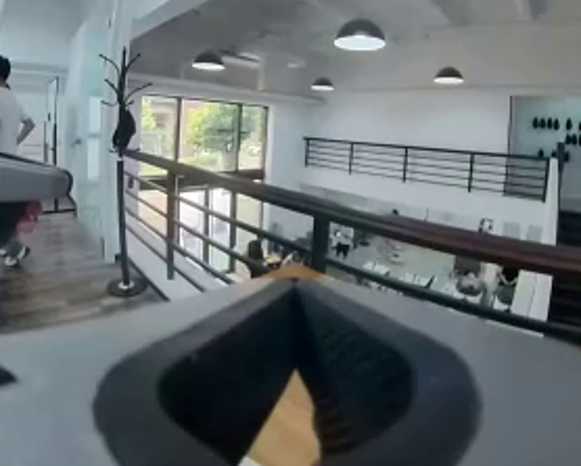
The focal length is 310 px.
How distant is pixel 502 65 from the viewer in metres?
4.286

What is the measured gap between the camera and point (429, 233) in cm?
96.6

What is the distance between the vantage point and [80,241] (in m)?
2.948

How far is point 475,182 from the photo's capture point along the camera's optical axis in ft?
17.597

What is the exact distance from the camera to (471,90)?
4.947m

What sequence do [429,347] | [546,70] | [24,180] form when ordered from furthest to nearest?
[546,70], [24,180], [429,347]

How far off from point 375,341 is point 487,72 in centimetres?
624.7

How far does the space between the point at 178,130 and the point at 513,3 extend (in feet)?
21.152

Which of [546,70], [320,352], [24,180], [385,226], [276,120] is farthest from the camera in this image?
[276,120]

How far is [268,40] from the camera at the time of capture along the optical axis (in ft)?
16.405

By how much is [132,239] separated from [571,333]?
3108 millimetres

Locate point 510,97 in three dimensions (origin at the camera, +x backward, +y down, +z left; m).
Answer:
(-4.561, -2.188, -4.018)

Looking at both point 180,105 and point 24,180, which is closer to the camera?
point 24,180

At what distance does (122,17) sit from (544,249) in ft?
9.971

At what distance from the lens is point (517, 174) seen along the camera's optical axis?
4.924m

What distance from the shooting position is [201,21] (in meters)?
4.230

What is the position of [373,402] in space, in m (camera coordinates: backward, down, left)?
(-0.087, 0.048, -0.022)

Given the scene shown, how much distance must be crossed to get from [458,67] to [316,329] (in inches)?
247.52

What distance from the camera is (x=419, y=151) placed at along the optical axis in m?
5.840

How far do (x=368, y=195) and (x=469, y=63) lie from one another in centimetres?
334.3

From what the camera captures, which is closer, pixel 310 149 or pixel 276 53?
pixel 276 53

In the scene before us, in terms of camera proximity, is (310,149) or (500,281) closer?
(500,281)

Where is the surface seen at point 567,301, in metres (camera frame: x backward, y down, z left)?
(-2.868, 0.957, -2.916)
